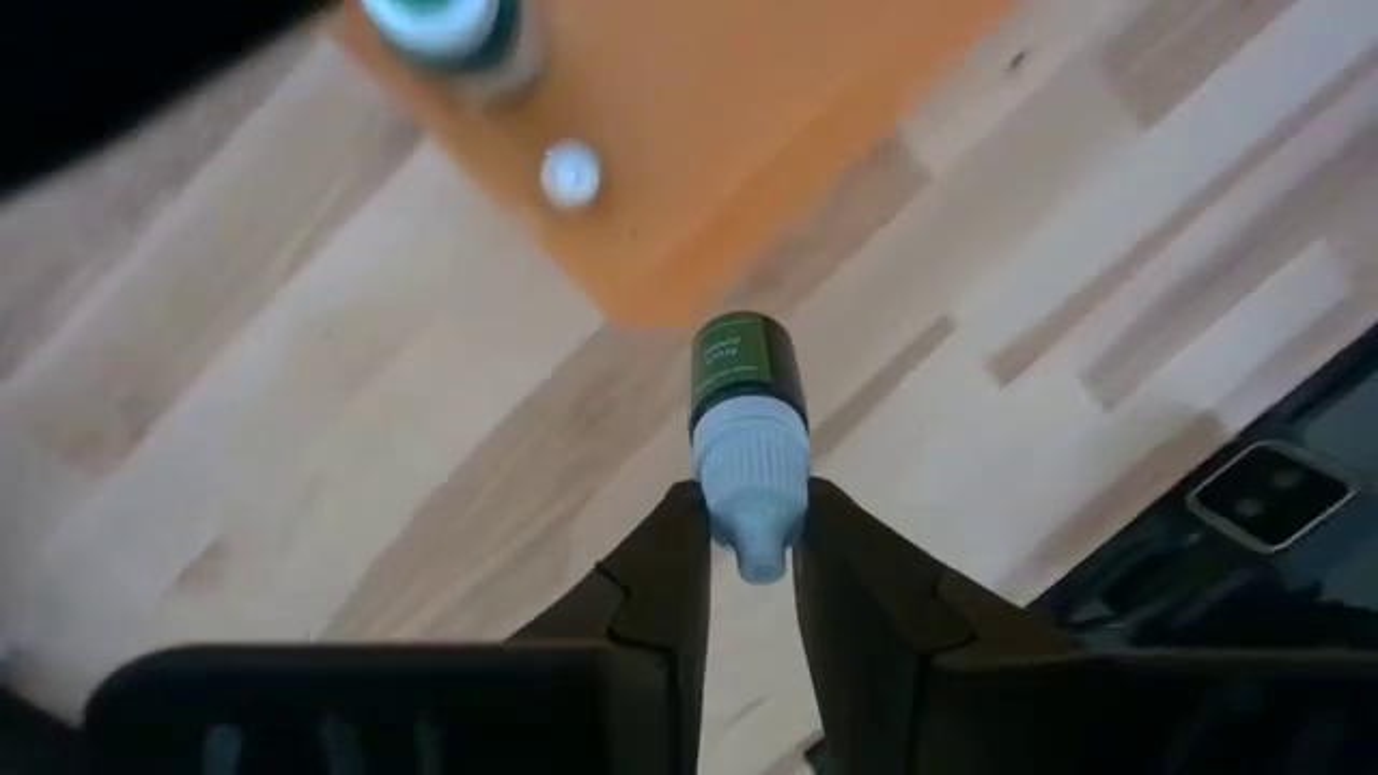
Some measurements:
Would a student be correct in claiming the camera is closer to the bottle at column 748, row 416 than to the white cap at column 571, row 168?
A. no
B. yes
B. yes
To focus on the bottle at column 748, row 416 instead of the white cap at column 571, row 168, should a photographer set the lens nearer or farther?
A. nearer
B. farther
A. nearer
